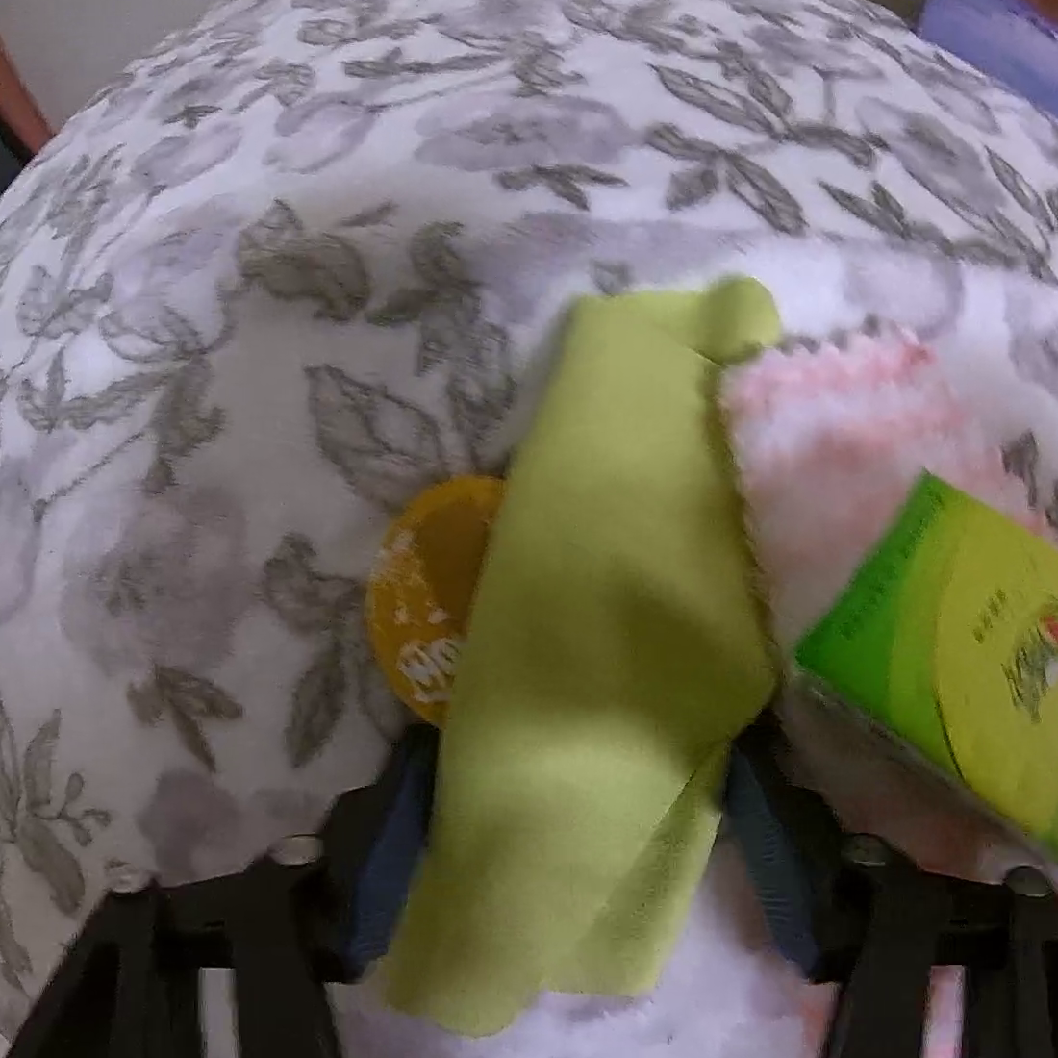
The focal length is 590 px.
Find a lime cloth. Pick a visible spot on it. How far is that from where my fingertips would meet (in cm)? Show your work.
Where the fingertips would meet: at (573, 738), depth ≈ 13.1 cm
Lime cloth: at (617, 655), depth ≈ 10.3 cm
Ahead = object depth - fingertip depth = 10.3 - 13.1 = -2.8 cm
Right of the fingertips ≈ 0.8 cm
Down from the fingertips ≈ -2.2 cm
Total distance = √(ahead² + right² + down²) = √((-2.8)² + 0.8² + (-2.2)²) = 3.6 cm
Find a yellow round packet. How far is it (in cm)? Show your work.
Pixel: (424, 572)
Edges: (396, 692), (450, 480)
Span in pixels = √((450 - 396)² + (692 - 480)²) = 219 px
Real span ≈ 4.3 cm
Distance from the camera = focal length · real span / span in pixels = 590 · 4.3 / 219 = 11.6 cm
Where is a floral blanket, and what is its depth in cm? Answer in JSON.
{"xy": [275, 290], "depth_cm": 13.8}
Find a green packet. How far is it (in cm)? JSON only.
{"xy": [969, 634], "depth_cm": 7.2}
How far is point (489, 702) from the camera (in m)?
0.101
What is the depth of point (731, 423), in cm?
12.1
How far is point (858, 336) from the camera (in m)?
0.132
